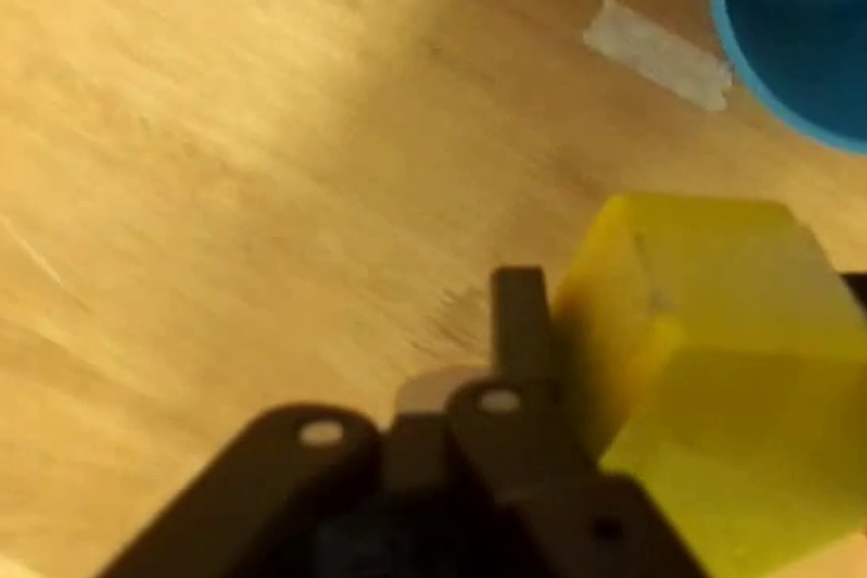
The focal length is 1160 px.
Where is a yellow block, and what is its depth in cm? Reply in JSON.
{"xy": [728, 362], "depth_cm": 13.0}
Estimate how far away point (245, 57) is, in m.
0.314
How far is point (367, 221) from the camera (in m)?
0.330
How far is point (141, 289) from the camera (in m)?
0.340
